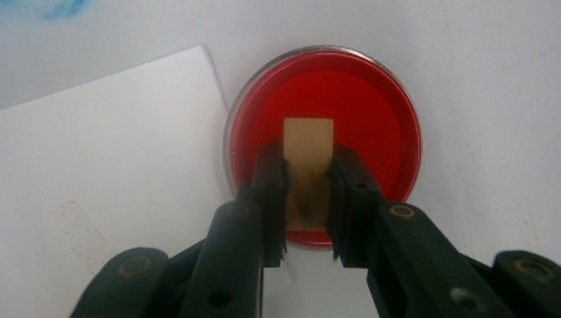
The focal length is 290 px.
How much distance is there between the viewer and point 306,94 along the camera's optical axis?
0.361 ft

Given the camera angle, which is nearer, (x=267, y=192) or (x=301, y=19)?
(x=267, y=192)

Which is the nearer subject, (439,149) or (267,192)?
(267,192)

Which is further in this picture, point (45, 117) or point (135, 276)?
point (45, 117)

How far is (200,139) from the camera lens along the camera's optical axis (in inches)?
4.66

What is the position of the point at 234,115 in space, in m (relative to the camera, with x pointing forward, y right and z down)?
(0.107, -0.017, -0.016)

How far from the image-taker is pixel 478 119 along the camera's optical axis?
0.133 metres

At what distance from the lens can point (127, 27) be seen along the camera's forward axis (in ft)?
0.367

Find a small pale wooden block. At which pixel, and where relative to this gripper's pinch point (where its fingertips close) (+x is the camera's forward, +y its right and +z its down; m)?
(308, 150), offset (-0.022, 0.000, -0.009)

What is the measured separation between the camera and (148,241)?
0.120m

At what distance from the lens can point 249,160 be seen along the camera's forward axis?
0.110m

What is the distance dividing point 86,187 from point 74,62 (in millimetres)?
49

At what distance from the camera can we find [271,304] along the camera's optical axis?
0.420ft

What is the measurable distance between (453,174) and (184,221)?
4.86 inches

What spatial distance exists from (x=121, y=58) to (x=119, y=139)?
1.25 inches

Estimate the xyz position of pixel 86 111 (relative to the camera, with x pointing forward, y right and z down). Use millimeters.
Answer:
(113, -76, -18)

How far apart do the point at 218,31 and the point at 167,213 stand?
78mm

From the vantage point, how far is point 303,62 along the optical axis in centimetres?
10.6
